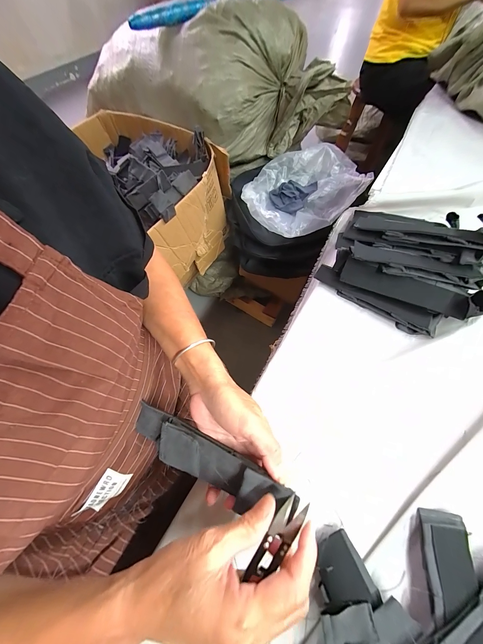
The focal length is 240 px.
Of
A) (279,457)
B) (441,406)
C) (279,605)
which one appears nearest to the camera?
(279,605)

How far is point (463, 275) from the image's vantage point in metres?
0.349

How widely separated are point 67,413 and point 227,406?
128mm

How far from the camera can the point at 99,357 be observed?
188mm

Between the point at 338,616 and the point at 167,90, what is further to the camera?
the point at 167,90

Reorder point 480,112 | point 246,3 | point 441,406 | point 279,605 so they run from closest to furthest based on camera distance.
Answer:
point 279,605
point 441,406
point 480,112
point 246,3

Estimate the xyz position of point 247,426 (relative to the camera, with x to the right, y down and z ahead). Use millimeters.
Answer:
(5, 95, 217)

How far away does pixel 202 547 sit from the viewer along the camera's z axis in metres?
0.174

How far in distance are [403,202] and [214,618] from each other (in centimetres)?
62.4

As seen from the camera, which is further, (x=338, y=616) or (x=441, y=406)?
(x=441, y=406)

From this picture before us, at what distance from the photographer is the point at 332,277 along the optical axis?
15.90 inches

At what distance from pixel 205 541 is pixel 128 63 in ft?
4.195

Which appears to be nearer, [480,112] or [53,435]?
[53,435]

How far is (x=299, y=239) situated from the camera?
832 millimetres

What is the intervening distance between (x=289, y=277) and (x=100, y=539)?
31.64 inches

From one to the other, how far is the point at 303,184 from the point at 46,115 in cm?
94.5

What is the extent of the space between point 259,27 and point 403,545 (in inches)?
51.90

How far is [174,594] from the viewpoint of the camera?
6.24 inches

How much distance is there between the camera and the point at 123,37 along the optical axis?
82.4cm

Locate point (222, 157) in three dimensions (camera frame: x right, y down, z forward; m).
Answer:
(-0.063, -0.561, 0.819)

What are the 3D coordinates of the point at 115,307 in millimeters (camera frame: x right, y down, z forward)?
(-108, -12, 205)

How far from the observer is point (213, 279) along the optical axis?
1203 mm

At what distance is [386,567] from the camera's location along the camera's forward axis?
24.8 centimetres
